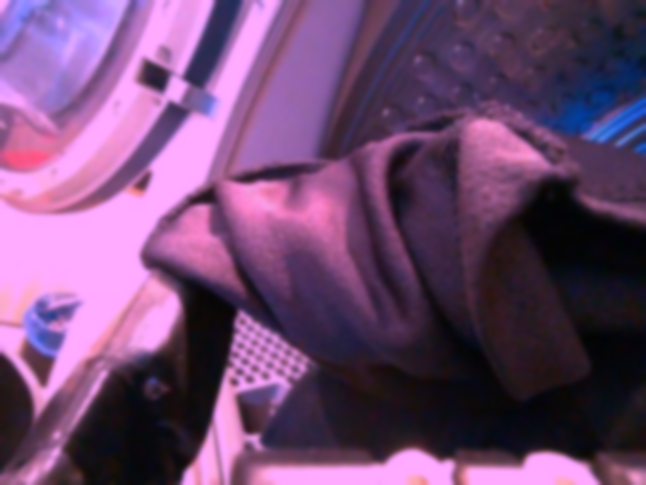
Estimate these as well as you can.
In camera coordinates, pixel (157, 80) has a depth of 25.9 centimeters.
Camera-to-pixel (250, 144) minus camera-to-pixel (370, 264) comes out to 21.0 centimeters.
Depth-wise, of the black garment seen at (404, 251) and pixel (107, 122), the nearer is the black garment seen at (404, 251).
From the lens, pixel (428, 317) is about 6.1 centimeters away.
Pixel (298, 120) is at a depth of 28.9 centimeters.
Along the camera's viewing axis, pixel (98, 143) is 28.3 centimeters out.
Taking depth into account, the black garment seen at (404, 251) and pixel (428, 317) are 1.0 centimeters apart.
